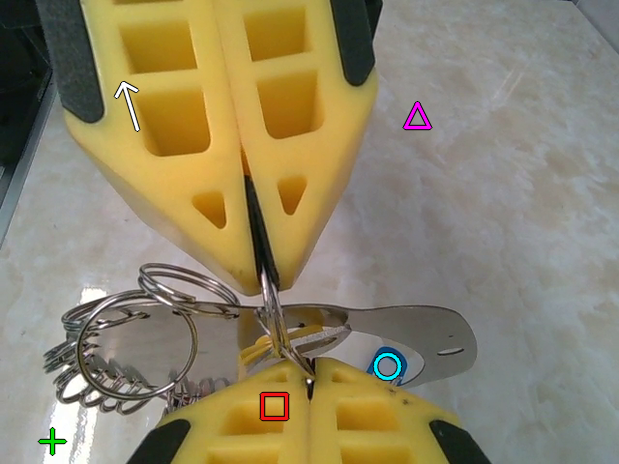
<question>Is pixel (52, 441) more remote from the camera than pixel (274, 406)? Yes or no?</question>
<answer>Yes.</answer>
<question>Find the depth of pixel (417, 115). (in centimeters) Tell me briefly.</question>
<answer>The z-distance from the camera to pixel (417, 115) is 40.7 cm.</answer>
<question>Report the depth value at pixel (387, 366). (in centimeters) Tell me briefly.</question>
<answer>Measured from the camera, pixel (387, 366) is 25.9 cm away.</answer>
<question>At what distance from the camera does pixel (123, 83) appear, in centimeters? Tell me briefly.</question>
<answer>The camera sees pixel (123, 83) at a depth of 6.0 cm.</answer>
